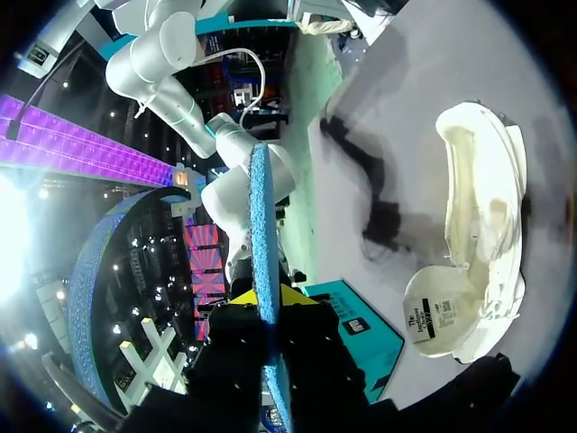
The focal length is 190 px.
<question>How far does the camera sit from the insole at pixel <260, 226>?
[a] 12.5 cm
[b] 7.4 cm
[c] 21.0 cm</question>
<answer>[b] 7.4 cm</answer>
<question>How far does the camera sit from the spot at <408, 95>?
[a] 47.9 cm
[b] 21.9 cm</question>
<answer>[b] 21.9 cm</answer>
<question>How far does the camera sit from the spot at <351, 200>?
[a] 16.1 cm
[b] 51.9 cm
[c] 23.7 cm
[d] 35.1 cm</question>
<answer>[b] 51.9 cm</answer>
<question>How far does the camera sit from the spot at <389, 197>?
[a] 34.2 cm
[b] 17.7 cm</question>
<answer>[a] 34.2 cm</answer>
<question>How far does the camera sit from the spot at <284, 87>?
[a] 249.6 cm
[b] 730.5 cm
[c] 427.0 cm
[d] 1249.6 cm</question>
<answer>[c] 427.0 cm</answer>
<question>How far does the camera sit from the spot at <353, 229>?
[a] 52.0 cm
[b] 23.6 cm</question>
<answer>[a] 52.0 cm</answer>
